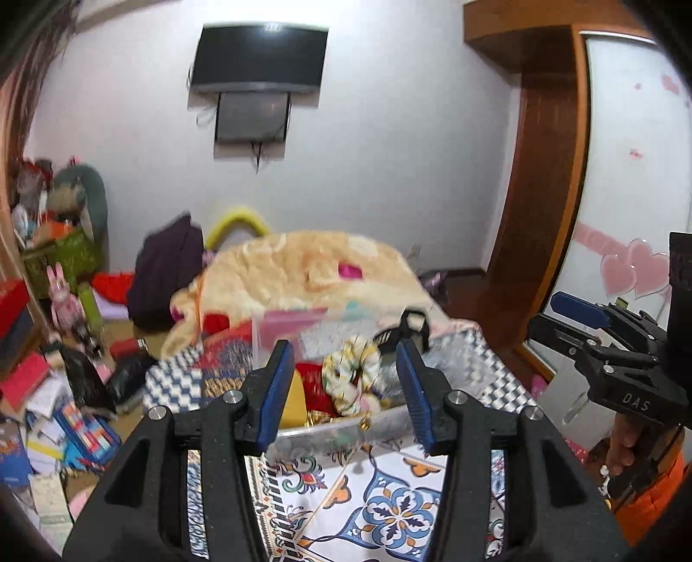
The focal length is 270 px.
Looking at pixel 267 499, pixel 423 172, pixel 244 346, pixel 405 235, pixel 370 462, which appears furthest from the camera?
pixel 405 235

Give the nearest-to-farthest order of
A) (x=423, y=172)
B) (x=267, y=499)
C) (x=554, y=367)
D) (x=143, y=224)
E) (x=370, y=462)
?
(x=267, y=499)
(x=370, y=462)
(x=554, y=367)
(x=143, y=224)
(x=423, y=172)

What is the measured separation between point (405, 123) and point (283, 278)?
1.365 meters

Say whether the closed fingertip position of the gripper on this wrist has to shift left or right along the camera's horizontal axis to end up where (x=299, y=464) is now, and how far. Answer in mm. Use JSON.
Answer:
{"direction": "left", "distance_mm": 48}

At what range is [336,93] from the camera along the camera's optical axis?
4.225 feet

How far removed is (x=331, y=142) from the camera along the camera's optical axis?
4.700 feet

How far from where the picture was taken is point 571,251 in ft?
3.296

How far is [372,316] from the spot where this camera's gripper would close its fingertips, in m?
0.258

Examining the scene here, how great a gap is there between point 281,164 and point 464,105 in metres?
1.434

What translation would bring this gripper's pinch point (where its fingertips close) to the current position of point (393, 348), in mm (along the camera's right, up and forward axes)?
(52, -42, 152)

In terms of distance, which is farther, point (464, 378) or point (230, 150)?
point (230, 150)

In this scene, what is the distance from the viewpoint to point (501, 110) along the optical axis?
1661mm

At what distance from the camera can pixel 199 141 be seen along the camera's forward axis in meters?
1.166

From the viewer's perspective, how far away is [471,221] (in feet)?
6.843

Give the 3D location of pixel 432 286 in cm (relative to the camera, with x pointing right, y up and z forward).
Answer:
(54.2, -4.9, 161.5)

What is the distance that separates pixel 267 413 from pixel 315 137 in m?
1.579

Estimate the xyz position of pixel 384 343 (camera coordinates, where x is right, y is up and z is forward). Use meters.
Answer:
(0.042, -0.070, 0.283)

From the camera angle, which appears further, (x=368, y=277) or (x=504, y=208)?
(x=504, y=208)

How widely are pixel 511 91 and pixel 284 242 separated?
2420 millimetres

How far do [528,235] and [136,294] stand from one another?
2476 mm

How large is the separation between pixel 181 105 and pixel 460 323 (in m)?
1.634

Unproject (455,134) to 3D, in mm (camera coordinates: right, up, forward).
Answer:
(811, 1076, 1647)

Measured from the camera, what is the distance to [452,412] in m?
0.072

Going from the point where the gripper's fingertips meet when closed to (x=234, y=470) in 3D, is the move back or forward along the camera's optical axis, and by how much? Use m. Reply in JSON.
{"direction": "back", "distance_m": 0.081}

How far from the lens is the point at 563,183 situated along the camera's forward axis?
1395mm

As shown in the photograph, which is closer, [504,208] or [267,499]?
[267,499]

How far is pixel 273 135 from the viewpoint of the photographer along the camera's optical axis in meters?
1.241
